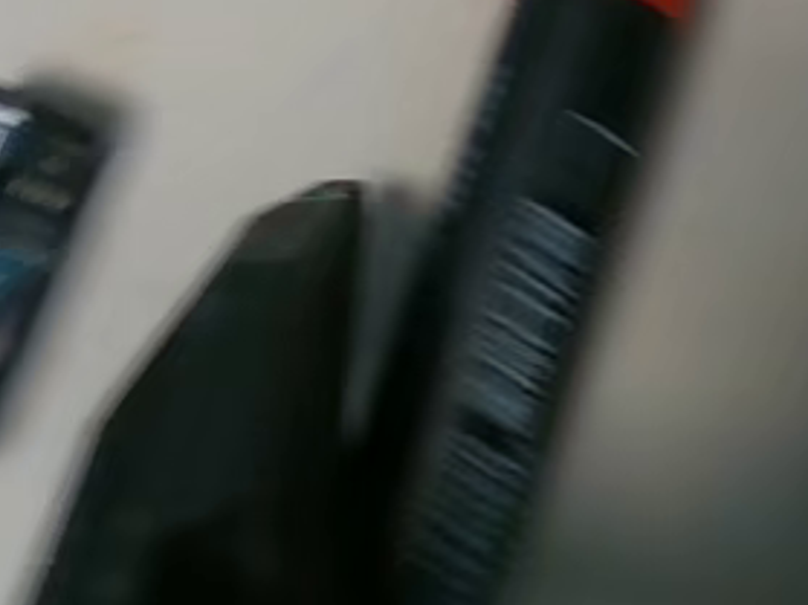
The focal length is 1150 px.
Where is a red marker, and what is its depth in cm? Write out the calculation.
Location: (543, 178)
Edges: (463, 152), (623, 203)
Size in the image = √((623 - 463)² + (203 - 152)²) = 168 px
Actual size ≈ 1.7 cm
Distance = focal length × actual size / size in the image = 1150 × 1.7 / 168 = 11.6 cm
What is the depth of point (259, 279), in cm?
9.7
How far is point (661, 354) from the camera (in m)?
0.12
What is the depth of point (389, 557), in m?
0.10
